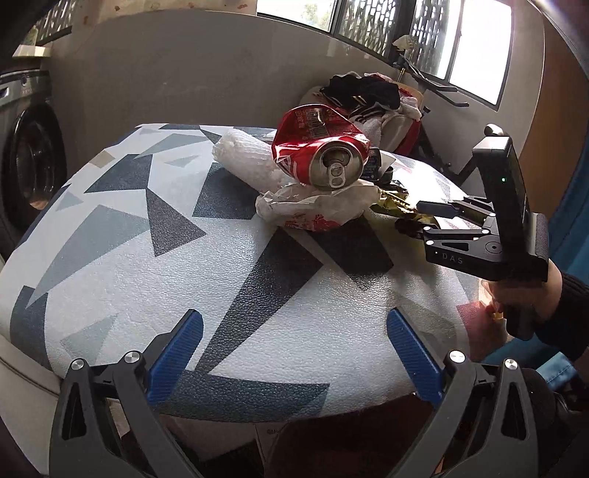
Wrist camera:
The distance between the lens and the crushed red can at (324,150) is 7.3 inches.
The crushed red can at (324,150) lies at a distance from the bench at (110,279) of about 8.4 inches.
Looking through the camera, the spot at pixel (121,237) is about 6.9 inches away.
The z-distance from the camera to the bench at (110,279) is 5.5 inches.
